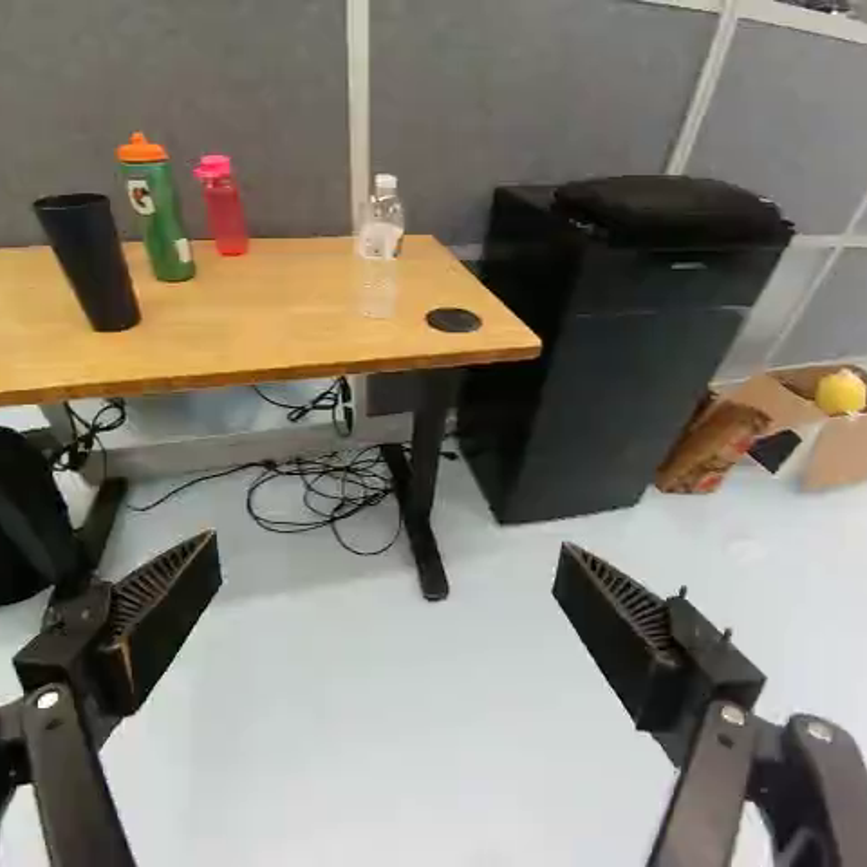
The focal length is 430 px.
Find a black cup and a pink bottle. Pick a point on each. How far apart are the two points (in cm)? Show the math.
Black cup: pixel (78, 226), depth ~ 54.4 cm
Pink bottle: pixel (223, 203), depth ~ 85.5 cm
Gap in the image plane ~ 21.9 cm
Depth gap = 85.5 - 54.4 = 31.1 cm
Distance = sqrt(gap in the image plane**2 + depth gap**2) = sqrt(21.9**2 + 31.1**2) = 38.0 cm
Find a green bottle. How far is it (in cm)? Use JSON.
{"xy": [143, 158], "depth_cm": 67.4}
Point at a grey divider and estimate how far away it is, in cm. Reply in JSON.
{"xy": [27, 91], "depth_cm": 78.9}
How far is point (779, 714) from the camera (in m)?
0.912
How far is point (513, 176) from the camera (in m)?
1.089
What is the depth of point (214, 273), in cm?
84.2
